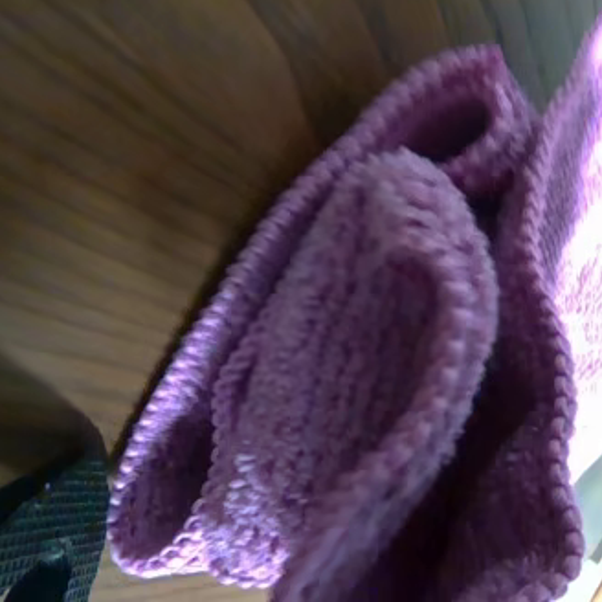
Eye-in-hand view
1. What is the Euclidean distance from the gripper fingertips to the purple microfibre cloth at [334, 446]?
approx 1.9 centimetres
